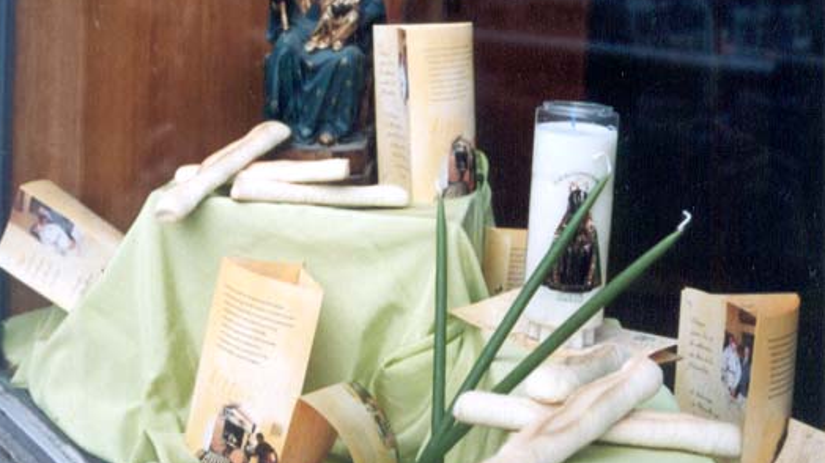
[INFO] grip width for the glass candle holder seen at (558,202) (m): 0.07
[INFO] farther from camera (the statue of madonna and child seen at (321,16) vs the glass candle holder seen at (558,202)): statue of madonna and child
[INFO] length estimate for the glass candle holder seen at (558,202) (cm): 21
